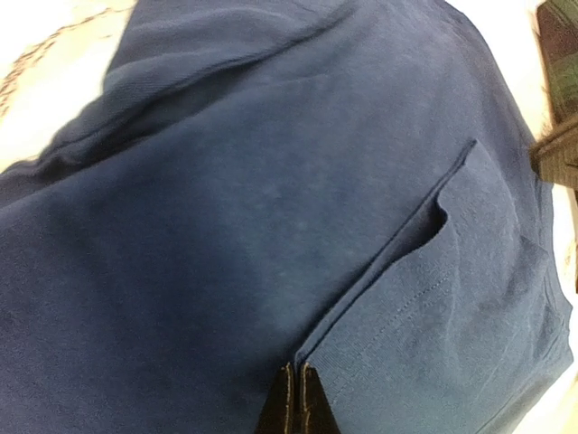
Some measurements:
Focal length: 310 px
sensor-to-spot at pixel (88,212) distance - 8.1cm
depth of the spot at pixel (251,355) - 10.2cm
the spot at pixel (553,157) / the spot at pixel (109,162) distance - 19.0cm
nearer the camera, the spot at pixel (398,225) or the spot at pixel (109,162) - the spot at pixel (109,162)
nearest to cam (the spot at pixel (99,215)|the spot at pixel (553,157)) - the spot at pixel (99,215)
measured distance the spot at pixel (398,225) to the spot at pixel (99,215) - 11.2cm
